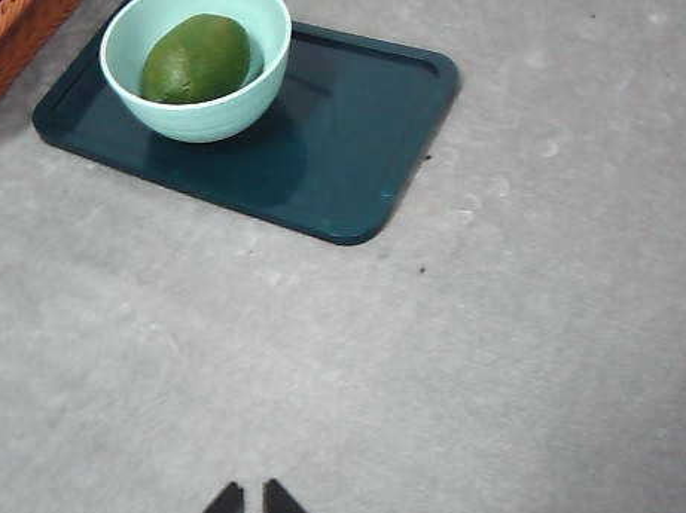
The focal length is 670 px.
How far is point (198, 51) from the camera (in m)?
0.42
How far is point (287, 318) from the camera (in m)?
0.39
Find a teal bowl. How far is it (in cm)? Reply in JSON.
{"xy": [261, 81], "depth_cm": 40.2}
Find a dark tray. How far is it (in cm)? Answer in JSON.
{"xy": [357, 137], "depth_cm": 43.8}
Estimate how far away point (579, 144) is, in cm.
41.8
